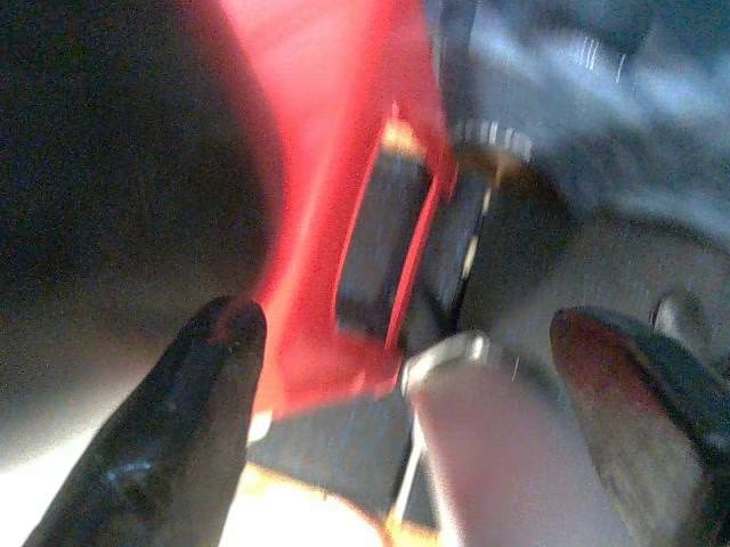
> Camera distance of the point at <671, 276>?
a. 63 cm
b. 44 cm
a.
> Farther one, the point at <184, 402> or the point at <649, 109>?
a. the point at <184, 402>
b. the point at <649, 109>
b.
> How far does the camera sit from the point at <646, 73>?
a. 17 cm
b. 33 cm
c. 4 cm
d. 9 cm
b.
